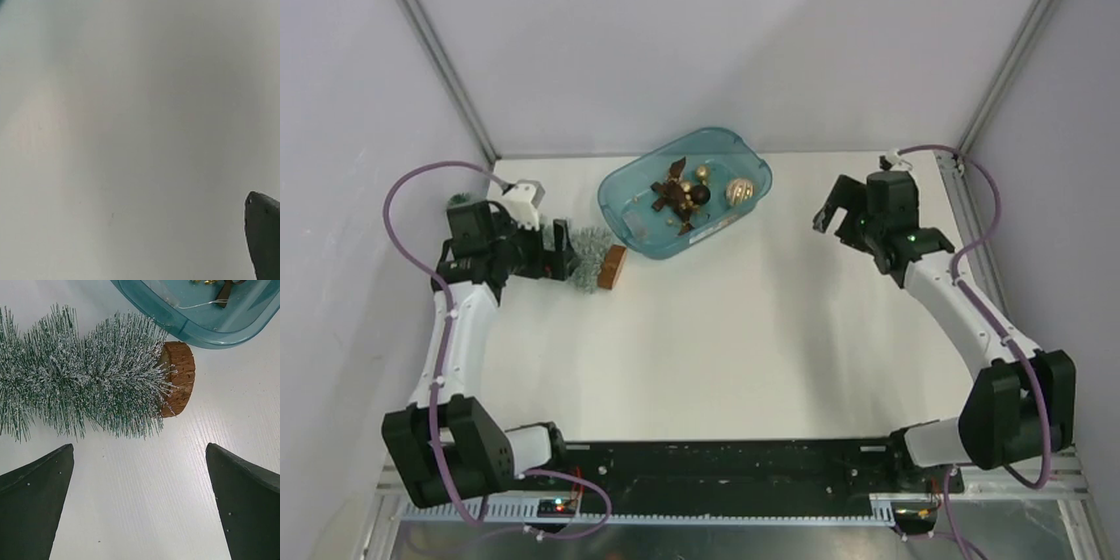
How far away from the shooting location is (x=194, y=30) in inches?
12.67

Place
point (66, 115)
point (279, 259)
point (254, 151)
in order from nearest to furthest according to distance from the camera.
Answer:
point (279, 259) < point (254, 151) < point (66, 115)

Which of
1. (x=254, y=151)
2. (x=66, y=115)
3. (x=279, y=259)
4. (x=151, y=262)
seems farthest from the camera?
(x=66, y=115)

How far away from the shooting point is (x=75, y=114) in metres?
0.35

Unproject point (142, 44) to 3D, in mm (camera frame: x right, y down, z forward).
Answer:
(1, -70, 336)

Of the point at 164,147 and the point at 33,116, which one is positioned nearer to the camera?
the point at 164,147

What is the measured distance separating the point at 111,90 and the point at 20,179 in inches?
4.29

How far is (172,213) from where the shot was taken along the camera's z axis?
0.33 meters

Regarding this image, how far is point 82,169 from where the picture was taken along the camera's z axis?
351 millimetres

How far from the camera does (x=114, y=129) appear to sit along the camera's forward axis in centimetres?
34.2

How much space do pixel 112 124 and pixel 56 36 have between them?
0.09 meters

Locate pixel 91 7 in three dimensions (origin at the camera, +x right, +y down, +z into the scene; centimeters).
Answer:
(-3.8, -10.3, 35.1)

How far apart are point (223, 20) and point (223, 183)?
0.11 m

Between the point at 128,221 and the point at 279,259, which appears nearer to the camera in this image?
the point at 279,259

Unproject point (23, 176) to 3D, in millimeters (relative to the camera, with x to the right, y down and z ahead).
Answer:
(-97, 31, 371)

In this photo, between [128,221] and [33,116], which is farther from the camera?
[33,116]

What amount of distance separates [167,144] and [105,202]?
6.6 cm

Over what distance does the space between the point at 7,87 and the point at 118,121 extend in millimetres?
107

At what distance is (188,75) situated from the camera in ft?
1.06

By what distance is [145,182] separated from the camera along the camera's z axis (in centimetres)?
33.3

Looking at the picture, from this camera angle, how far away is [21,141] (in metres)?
0.37

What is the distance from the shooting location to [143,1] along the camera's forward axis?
336 millimetres

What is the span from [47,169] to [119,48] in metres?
0.11
